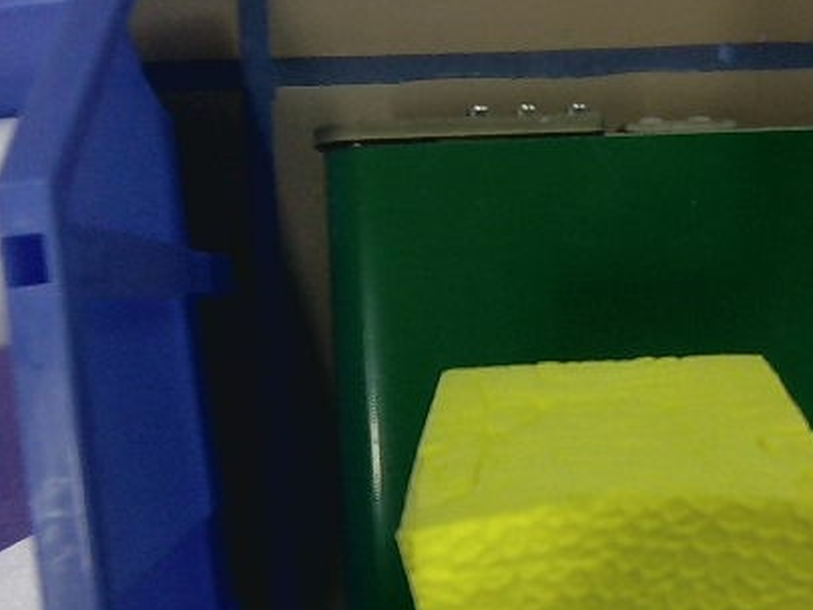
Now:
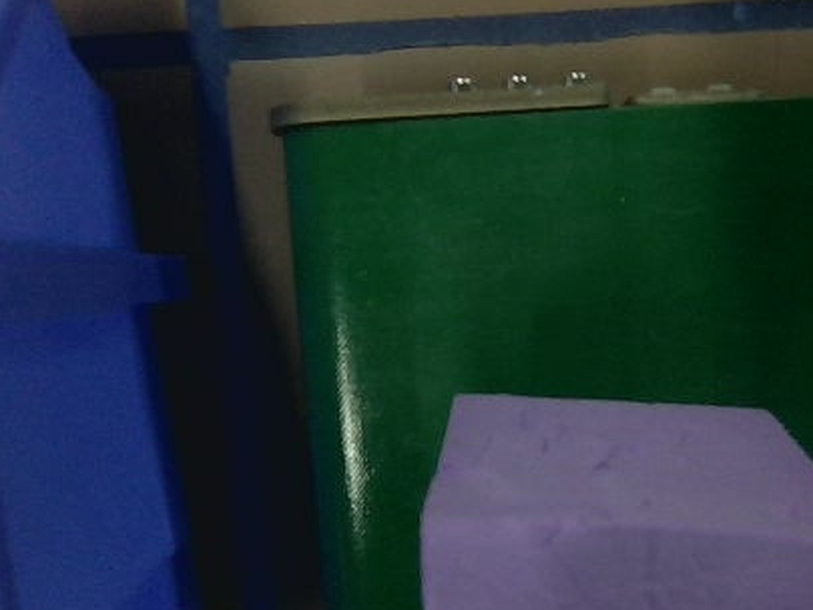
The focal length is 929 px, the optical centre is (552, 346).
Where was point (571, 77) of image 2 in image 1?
[572, 107]
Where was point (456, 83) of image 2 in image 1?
[474, 110]
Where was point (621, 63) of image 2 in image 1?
[619, 96]
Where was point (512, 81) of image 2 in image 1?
[522, 109]
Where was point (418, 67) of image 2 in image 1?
[440, 95]
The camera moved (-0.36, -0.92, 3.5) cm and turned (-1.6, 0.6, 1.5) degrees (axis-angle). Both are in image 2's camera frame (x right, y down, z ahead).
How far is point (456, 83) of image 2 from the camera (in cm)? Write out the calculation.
Match in image 1: (474, 110)
Lens distortion: small
With the camera's turn undone = (474, 110) rotated by (1.6, -0.6, -1.5) degrees = (457, 84)
Shift in x = 457 - 456 = 1 px, too small to triangulate
Depth ≈ 27.2 cm
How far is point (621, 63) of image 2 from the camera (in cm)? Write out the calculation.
Match in image 1: (619, 96)
Lens distortion: small
With the camera's turn undone = (619, 96) rotated by (1.6, -0.6, -1.5) degrees = (603, 67)
Shift in x = 603 - 621 = -18 px
Pixels from centre = 603 - 552 = 51 px
Depth = (focal length · move right - pixels from centre · move ahead) / shift = (929 · (-0.36) - 51 · 3.5) / (-18) = (-334.44 - 178.5) / (-18) = -512.94 / (-18) = 28.5 cm
